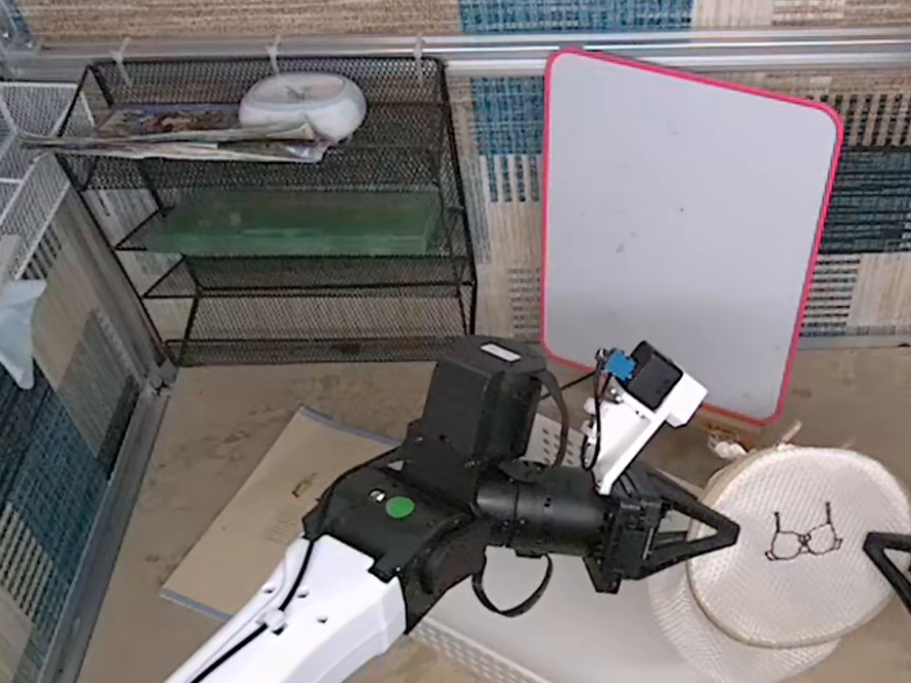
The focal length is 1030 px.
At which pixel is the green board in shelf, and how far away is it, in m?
(192, 223), 1.005 m
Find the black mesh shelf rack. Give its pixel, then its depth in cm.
(268, 219), 99.8 cm
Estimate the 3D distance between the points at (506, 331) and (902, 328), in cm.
48.5
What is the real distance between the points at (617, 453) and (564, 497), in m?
0.042
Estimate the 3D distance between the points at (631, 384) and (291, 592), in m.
0.236
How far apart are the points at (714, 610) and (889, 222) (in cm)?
61.9
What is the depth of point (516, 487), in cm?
62.6
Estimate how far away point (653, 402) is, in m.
0.633
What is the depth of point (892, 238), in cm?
116.5
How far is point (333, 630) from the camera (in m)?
0.505
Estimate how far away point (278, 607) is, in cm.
50.6
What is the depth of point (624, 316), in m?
1.138
